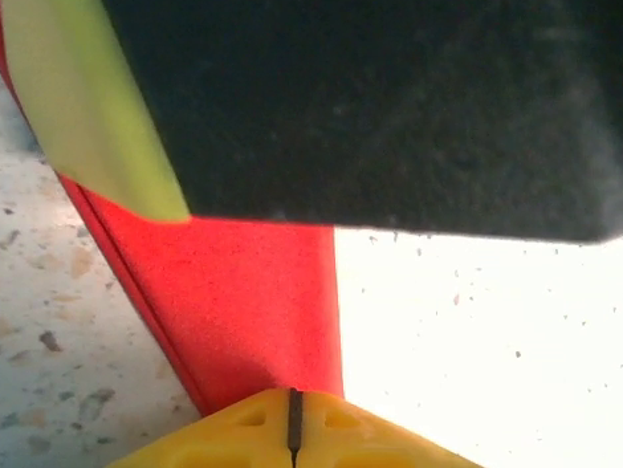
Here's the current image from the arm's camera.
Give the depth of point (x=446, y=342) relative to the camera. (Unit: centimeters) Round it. I'd say 12 centimeters.
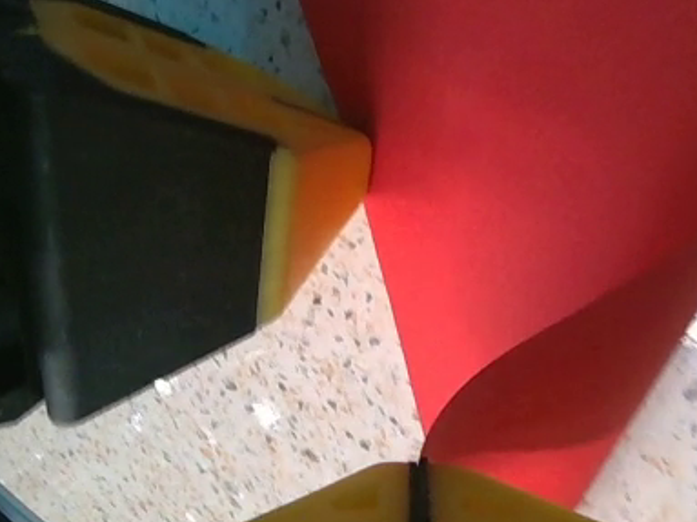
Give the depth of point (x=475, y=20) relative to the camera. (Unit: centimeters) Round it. I'd say 12 centimeters.
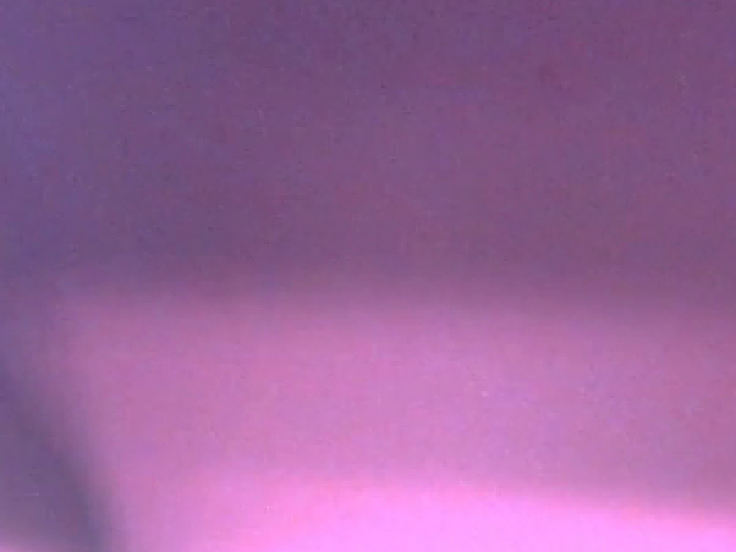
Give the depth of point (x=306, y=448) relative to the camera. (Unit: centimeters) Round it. I'd say 9 centimeters.
